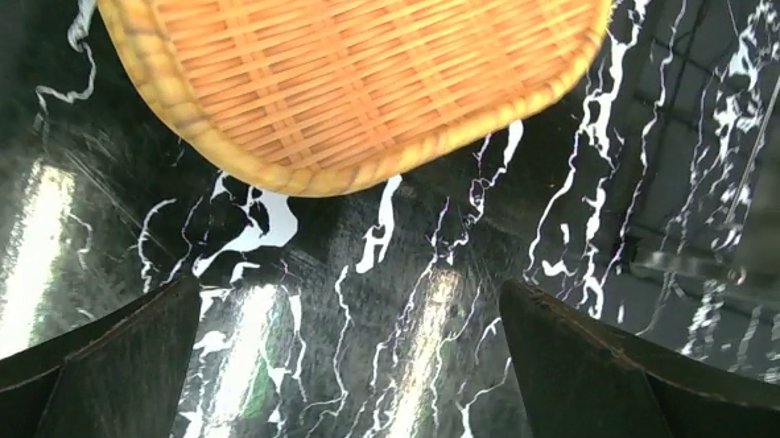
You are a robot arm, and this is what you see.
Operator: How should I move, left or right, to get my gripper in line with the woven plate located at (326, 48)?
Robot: Left
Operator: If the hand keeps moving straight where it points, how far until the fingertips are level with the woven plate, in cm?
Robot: 9.8 cm
